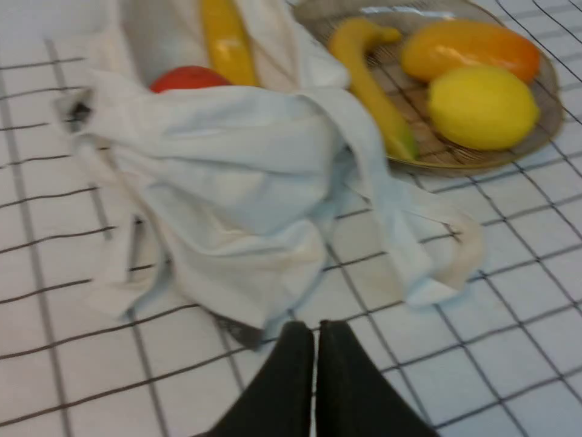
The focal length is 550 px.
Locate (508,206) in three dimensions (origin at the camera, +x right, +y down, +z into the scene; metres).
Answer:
(0.169, -0.009, 0.423)

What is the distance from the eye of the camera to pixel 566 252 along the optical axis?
1.305 feet

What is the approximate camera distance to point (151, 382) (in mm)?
309

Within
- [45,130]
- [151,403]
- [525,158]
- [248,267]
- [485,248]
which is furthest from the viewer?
[525,158]

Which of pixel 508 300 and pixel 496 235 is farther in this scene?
pixel 496 235

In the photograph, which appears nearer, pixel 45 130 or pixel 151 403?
pixel 151 403

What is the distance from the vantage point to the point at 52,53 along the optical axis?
0.472 meters

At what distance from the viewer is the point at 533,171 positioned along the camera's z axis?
0.452m

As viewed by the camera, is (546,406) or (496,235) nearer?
(546,406)

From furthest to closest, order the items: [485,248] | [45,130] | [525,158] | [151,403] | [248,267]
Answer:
[525,158], [45,130], [485,248], [248,267], [151,403]

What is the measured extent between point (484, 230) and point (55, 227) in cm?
30.2

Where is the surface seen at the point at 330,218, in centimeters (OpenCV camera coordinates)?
(2.7, 0.0, 37.5)

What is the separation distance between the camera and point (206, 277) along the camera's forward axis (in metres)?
0.329

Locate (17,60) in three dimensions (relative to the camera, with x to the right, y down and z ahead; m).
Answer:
(-0.226, -0.130, 0.463)

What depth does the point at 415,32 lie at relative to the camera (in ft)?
1.727

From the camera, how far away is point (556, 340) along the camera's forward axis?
1.146ft

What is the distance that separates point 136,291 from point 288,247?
9.6 cm

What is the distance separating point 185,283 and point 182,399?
0.218 feet

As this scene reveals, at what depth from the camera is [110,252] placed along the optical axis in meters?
0.353

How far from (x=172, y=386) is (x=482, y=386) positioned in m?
0.181

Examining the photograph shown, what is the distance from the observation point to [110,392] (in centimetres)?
30.3

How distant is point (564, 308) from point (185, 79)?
293mm
